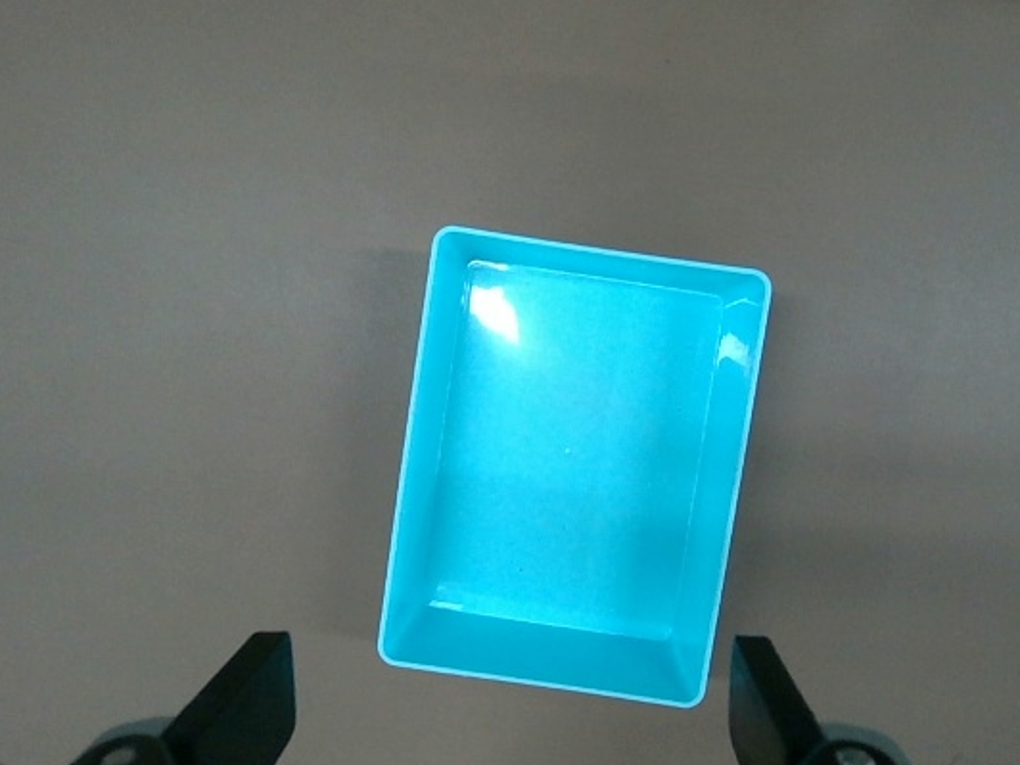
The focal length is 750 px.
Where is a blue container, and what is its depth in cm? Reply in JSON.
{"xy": [583, 390], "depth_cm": 63.0}
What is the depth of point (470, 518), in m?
0.64
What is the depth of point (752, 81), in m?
0.61
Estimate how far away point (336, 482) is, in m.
0.63
